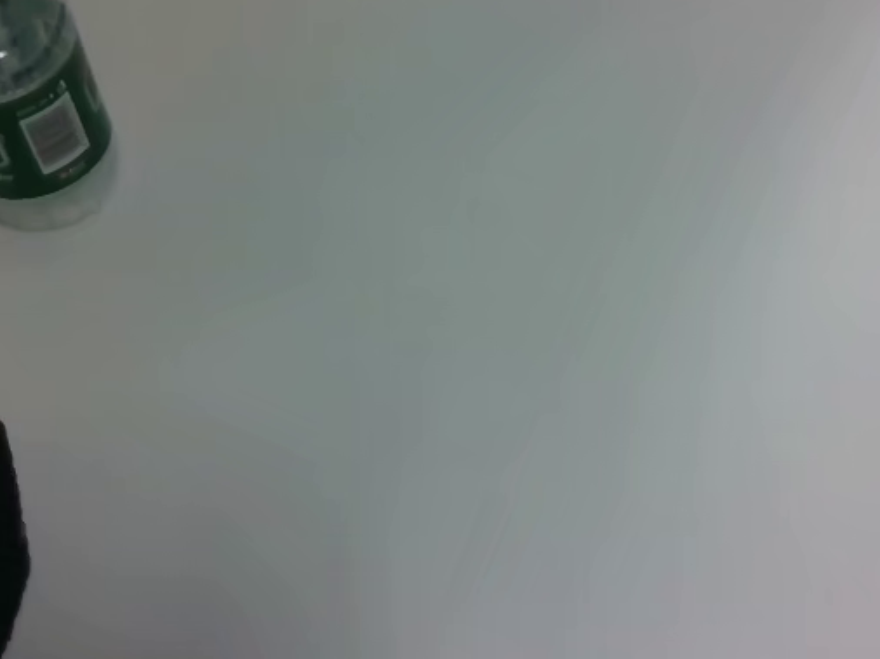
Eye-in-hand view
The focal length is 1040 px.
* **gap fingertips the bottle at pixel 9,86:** 0.304 m
